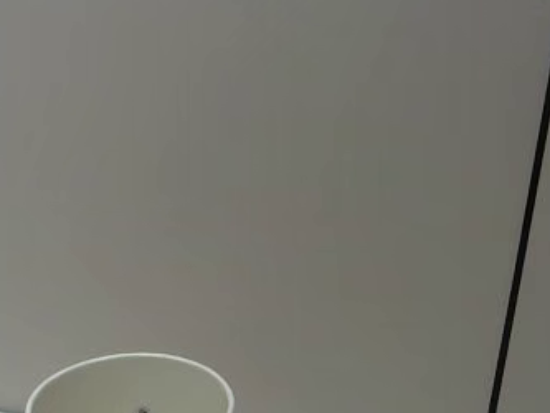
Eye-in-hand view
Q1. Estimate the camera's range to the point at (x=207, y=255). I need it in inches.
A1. 15.6

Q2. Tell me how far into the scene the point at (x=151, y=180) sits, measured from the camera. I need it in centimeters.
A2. 38.8

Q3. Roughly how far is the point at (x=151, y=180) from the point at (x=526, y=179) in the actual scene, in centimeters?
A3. 20.7

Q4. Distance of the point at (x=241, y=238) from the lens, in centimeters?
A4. 38.9

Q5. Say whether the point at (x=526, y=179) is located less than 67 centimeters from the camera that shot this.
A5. Yes.

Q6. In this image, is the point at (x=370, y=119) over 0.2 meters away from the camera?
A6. Yes.

